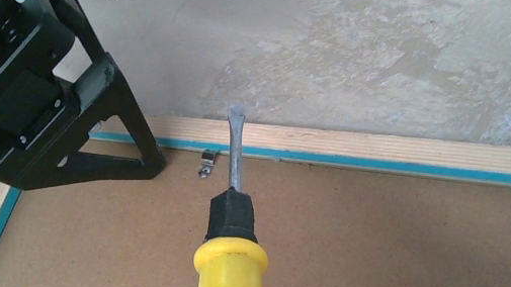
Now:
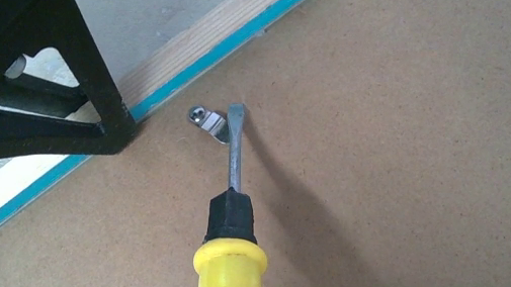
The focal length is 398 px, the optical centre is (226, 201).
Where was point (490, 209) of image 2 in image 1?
hidden
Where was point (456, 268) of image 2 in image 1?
hidden
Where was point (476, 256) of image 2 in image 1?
hidden
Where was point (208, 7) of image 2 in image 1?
hidden
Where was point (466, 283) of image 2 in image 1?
out of view
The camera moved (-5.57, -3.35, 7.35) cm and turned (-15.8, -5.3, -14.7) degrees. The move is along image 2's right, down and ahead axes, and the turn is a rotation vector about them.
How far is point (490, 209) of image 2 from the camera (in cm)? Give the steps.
Match in image 1: hidden, so can't triangulate
Depth by eye ≈ 12.3 cm
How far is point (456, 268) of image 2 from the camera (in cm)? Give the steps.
Match in image 1: hidden, so can't triangulate
Depth by eye ≈ 12.2 cm
